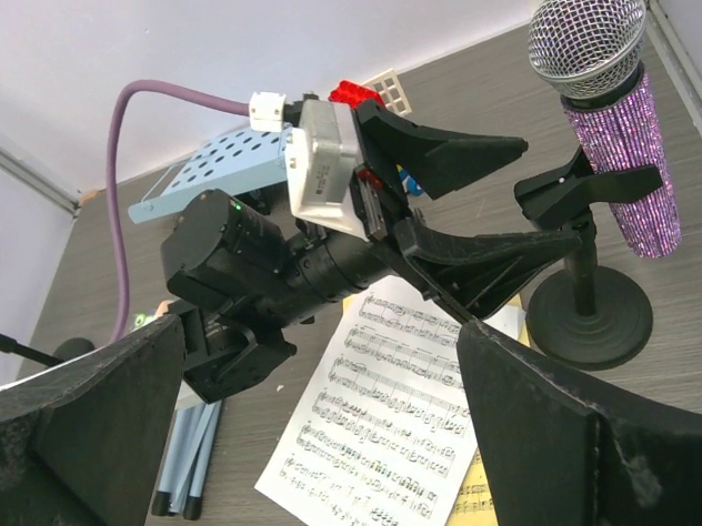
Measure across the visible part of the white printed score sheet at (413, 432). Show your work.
Real size ≈ 20.6 cm
Edge pixels: (310, 380), (470, 461)
Size in the image = √((470 - 310)² + (461 - 380)²) = 179 px
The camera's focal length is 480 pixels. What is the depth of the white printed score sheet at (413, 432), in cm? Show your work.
Distance from the camera = focal length × real size / size in the image = 480 × 20.6 / 179 = 55.2 cm
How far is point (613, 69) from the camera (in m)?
0.219
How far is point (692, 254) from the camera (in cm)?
45.9
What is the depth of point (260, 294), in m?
0.310
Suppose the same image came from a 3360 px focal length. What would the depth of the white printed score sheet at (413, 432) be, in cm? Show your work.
Distance from the camera = focal length × real size / size in the image = 3360 × 20.6 / 179 = 386.7 cm
